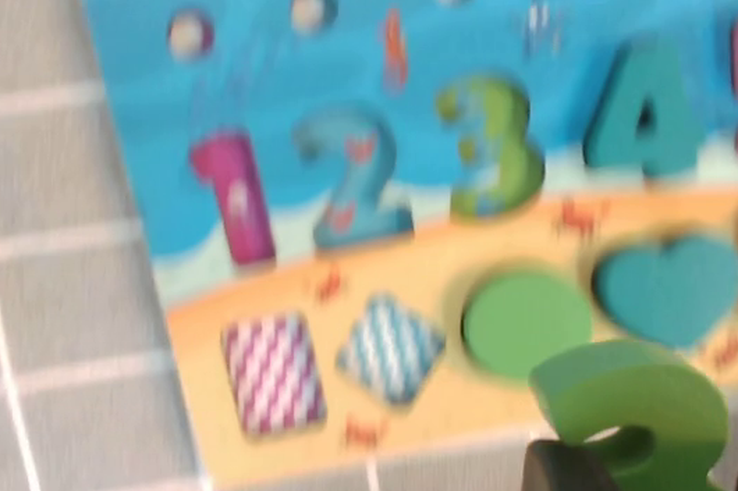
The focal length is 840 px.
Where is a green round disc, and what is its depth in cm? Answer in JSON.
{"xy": [522, 322], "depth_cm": 22.6}
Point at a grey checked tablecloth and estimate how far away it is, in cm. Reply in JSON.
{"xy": [29, 390], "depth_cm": 23.9}
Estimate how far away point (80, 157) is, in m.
0.233
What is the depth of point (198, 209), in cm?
22.9
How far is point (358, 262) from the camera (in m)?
0.231
